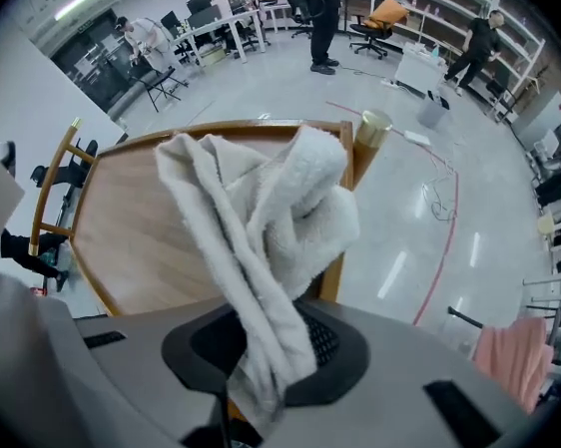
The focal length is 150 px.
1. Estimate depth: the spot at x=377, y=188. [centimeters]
79.5
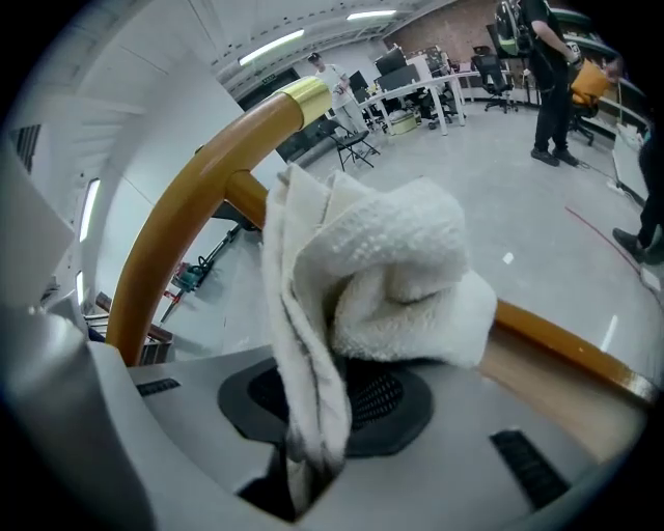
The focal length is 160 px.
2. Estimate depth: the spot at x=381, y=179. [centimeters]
152.1
